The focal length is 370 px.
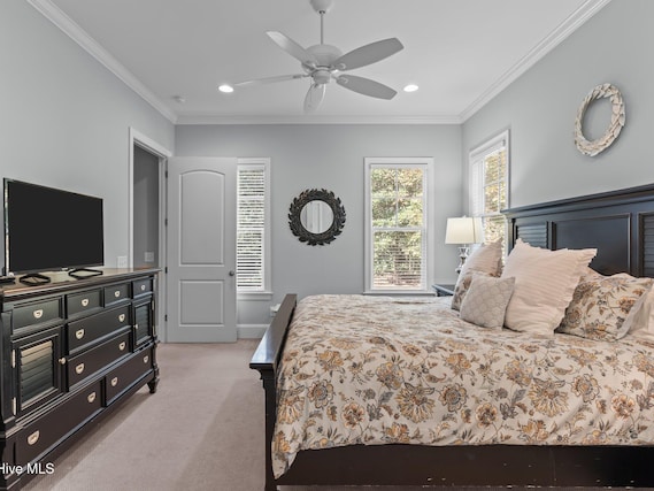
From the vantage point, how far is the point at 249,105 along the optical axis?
439cm

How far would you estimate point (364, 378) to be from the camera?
65.2 inches

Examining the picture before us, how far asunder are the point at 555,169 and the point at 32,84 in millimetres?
3836

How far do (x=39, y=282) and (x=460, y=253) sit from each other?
173 inches

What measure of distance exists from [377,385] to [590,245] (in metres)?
1.87

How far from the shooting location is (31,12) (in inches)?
93.9

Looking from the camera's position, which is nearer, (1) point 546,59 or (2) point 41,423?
(2) point 41,423

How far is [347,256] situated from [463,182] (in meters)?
1.79

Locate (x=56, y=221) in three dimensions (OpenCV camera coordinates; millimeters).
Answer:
(-1673, -149, 2266)

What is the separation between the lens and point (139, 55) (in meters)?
3.20

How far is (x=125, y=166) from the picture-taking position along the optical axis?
138 inches

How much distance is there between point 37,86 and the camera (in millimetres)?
2437

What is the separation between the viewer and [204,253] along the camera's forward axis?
460cm

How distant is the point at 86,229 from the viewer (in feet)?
8.45

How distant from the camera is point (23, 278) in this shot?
2.04 meters

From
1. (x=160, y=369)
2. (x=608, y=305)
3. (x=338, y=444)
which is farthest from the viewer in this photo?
(x=160, y=369)

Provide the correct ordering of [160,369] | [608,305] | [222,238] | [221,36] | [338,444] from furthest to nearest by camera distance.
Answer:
1. [222,238]
2. [160,369]
3. [221,36]
4. [608,305]
5. [338,444]

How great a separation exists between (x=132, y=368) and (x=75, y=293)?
92cm

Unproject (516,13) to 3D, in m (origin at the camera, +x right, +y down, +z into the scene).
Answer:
(1.34, -1.64, 2.68)

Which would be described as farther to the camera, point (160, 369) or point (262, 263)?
point (262, 263)

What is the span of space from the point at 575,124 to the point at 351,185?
2.61 metres

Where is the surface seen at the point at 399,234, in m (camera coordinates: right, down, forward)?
(0.96, -0.15, 4.99)

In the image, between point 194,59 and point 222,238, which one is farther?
point 222,238
